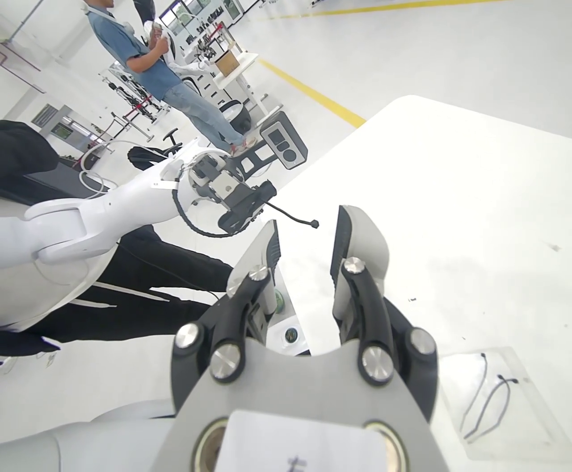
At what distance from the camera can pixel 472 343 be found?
0.913 feet

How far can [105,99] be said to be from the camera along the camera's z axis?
14.807 ft

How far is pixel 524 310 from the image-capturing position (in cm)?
26.9

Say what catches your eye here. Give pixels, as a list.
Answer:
- tie (315, 224)
- clear flat tray (491, 393)

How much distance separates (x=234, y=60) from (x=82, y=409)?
11.662ft

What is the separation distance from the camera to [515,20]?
142.6cm

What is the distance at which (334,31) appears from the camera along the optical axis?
2.967 m

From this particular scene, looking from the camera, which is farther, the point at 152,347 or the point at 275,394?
the point at 152,347

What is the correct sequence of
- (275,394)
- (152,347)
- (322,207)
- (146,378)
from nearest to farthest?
1. (275,394)
2. (322,207)
3. (146,378)
4. (152,347)

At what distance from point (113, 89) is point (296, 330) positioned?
6.455 meters

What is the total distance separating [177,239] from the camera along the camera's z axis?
2.211 m

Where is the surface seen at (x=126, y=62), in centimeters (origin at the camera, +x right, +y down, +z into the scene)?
(-138.7, -124.0, 155.9)

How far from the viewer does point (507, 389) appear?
243mm

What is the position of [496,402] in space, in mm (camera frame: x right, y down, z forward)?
(236, 221, 242)

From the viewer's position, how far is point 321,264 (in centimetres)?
45.4

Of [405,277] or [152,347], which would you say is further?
[152,347]

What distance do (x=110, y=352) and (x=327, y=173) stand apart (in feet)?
8.017

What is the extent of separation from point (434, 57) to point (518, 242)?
2062mm
